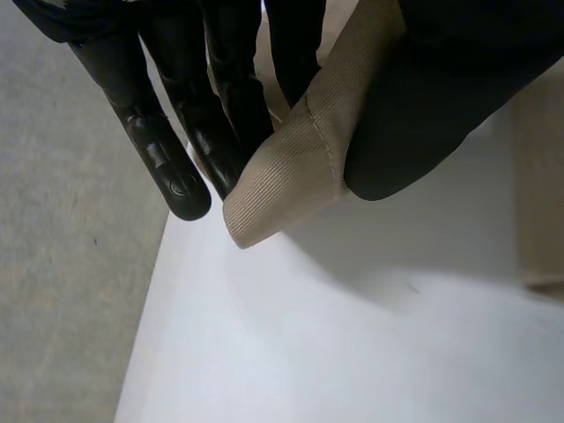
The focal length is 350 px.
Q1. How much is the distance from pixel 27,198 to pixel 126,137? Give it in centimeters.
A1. 16.9 centimeters.

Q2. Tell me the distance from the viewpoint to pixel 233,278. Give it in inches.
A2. 11.8 inches.

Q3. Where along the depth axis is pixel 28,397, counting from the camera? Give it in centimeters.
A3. 51.7 centimeters.

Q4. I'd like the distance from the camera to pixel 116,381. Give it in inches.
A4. 22.7 inches.

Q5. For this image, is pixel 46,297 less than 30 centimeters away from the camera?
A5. No.

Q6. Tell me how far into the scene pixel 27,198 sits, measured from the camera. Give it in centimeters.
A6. 50.4 centimeters.

